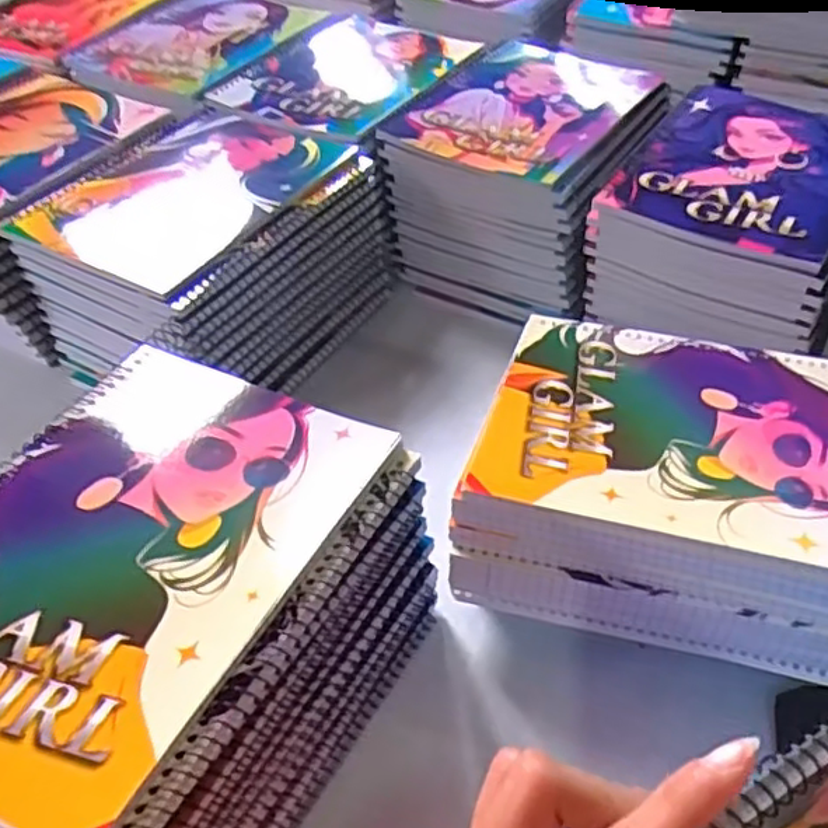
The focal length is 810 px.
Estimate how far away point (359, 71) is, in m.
0.677
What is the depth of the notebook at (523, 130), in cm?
63.5
